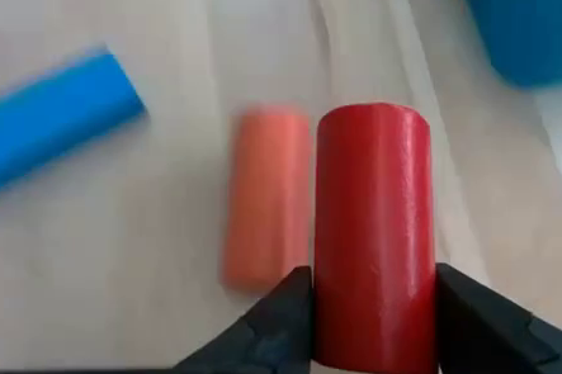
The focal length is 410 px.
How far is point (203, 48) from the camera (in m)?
0.18
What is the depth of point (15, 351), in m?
0.14
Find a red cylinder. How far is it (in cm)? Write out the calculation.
Position in the image: (374, 261)
Endpoints: (372, 104), (376, 373)
Span in pixels = sqrt((376 - 372)^2 + (373 - 104)^2) = 269 px
Real span: about 6.1 cm
Distance = focal length * real span / span in pixels = 410 * 6.1 / 269 = 9.3 cm
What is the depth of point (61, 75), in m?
0.15
